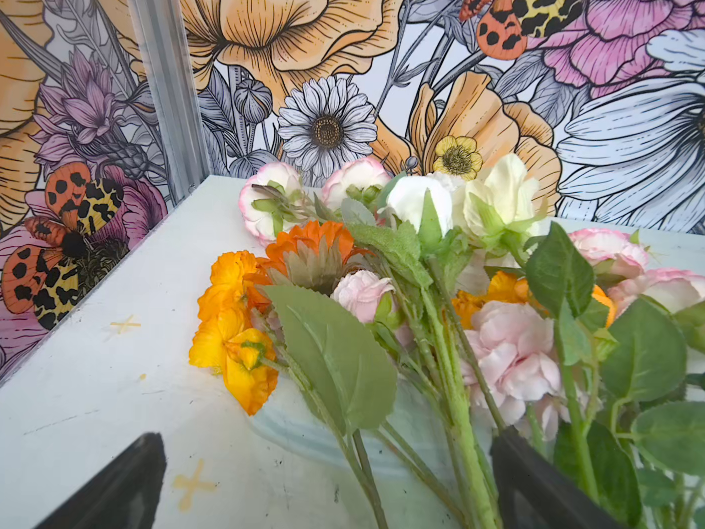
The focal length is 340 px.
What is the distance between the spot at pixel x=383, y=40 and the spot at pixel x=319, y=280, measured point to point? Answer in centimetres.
approximately 28.0 cm
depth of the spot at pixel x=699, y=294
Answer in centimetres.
approximately 23.9 cm
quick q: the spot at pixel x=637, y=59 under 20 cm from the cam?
nope
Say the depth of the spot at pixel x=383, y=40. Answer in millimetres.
approximately 370 mm
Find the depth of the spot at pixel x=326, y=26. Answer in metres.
approximately 0.368 m
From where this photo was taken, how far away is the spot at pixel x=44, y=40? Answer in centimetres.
approximately 25.6 cm
